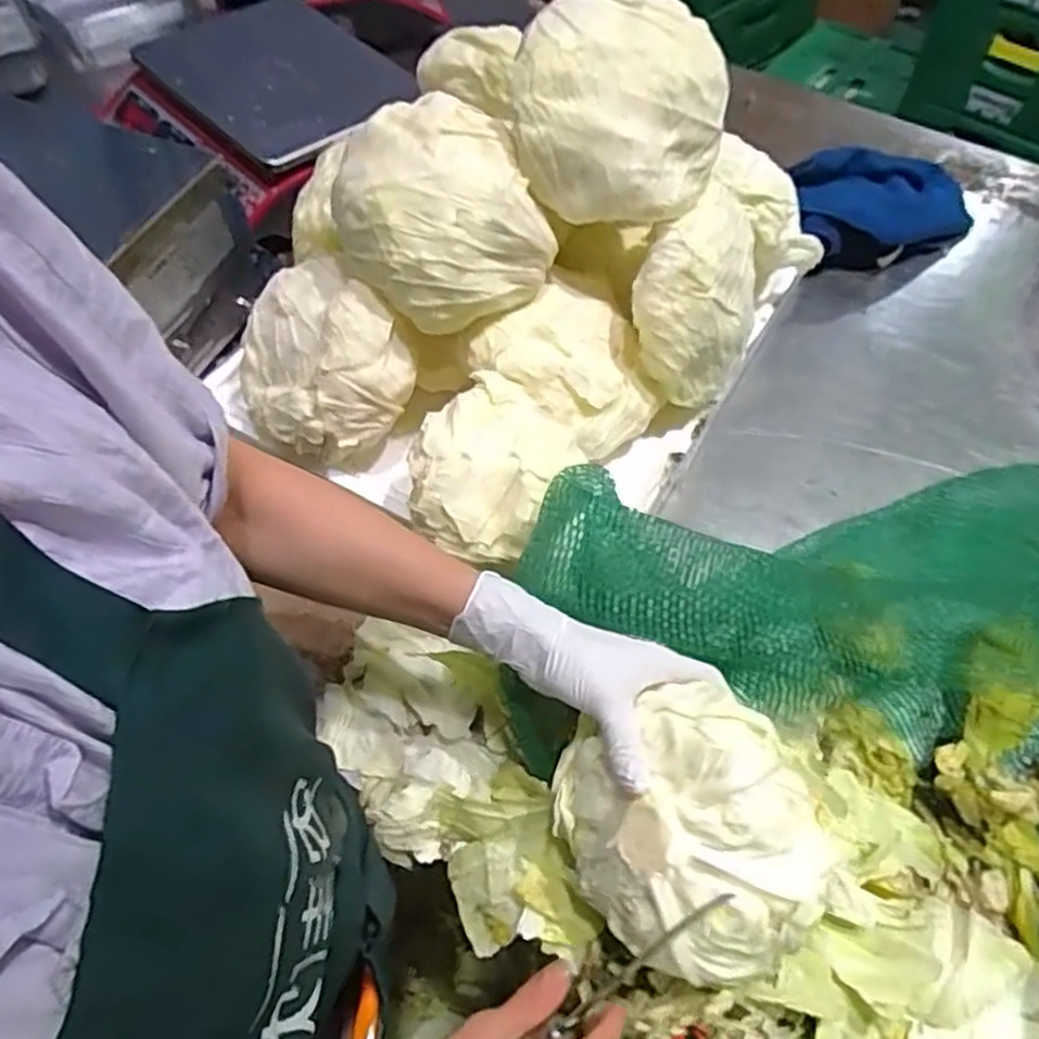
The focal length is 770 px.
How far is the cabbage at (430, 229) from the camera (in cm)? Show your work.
Edges: (379, 110), (485, 320)
True span ≈ 18.1 cm
Span in pixels = √((485 − 379)² + (320 − 110)²) = 235 px
Distance from the camera = focal length × true span ÷ span in pixels = 770 × 18.1 ÷ 235 = 59.3 cm
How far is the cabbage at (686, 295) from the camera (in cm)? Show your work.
Edges: (712, 178), (700, 411)
True span ≈ 19.7 cm
Span in pixels = √((712 − 700)² + (411 − 178)²) = 233 px
Distance from the camera = focal length × true span ÷ span in pixels = 770 × 19.7 ÷ 233 = 65.1 cm
